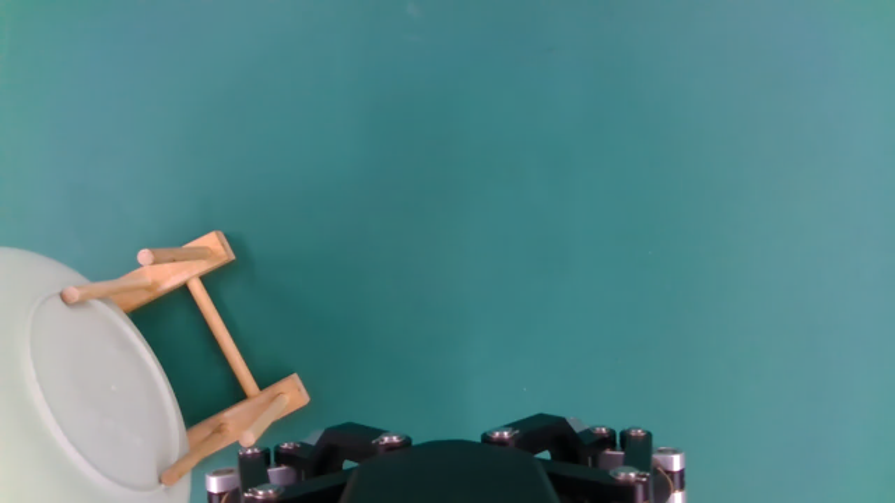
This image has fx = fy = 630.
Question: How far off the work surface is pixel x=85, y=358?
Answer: 10.2 cm.

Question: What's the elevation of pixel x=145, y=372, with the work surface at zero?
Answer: 4.9 cm.

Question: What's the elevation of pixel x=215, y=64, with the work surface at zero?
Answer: 0.0 cm.

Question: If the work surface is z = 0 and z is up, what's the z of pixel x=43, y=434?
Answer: 16.0 cm.

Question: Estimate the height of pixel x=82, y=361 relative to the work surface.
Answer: 10.6 cm.

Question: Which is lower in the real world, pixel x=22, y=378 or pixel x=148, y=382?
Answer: Pixel x=148, y=382.

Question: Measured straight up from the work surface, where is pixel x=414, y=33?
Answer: 0.0 cm.

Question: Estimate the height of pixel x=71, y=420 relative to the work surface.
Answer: 14.0 cm.

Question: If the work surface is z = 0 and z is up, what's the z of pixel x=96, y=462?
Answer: 13.9 cm.

